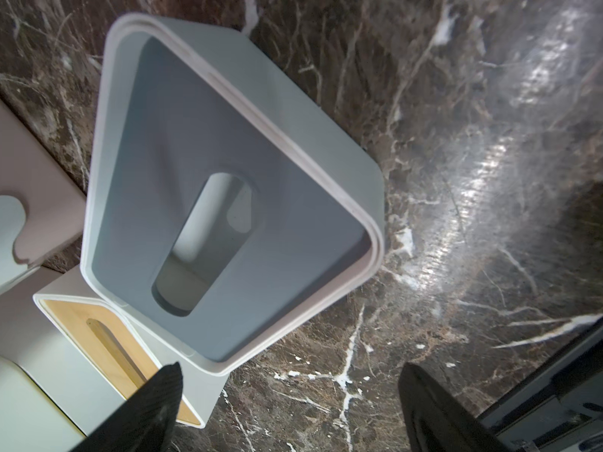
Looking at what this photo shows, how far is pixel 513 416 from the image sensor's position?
0.203m

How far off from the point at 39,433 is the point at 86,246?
239 millimetres

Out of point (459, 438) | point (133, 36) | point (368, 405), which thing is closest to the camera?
point (459, 438)

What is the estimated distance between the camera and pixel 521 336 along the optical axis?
0.555 feet

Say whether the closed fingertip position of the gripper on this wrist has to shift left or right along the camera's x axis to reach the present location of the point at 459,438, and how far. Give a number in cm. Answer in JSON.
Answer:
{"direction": "right", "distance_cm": 4.4}

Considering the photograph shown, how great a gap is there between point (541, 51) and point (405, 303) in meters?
0.138

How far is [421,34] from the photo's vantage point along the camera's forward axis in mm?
111

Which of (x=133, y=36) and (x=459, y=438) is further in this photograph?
(x=133, y=36)

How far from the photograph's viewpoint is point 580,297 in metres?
0.147

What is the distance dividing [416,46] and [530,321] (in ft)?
0.536

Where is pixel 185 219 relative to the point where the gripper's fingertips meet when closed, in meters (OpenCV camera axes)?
(-0.055, -0.056, 0.034)

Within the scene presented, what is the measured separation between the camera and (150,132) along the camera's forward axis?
104mm

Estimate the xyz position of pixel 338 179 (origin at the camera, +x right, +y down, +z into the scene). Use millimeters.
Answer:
(13, -15, 93)

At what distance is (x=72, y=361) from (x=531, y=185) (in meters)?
0.404

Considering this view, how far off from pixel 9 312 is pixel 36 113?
0.687ft

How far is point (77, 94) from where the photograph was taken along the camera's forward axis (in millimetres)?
168

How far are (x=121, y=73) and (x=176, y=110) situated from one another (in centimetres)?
2.1

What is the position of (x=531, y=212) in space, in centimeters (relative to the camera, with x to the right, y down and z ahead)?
(11.4, -0.6, 13.3)

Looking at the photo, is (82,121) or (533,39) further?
(82,121)

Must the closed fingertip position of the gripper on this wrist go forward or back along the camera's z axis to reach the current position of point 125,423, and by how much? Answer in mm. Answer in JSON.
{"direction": "back", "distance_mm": 32}

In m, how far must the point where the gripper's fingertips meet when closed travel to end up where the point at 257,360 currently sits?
0.203

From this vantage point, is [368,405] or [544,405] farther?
[368,405]

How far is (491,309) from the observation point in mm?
165

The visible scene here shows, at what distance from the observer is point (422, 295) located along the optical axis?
0.174 metres

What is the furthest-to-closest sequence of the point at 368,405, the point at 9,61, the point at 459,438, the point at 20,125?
the point at 368,405, the point at 20,125, the point at 9,61, the point at 459,438

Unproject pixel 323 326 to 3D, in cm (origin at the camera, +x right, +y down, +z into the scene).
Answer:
(1.8, 8.0, 21.6)

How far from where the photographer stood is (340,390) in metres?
0.257
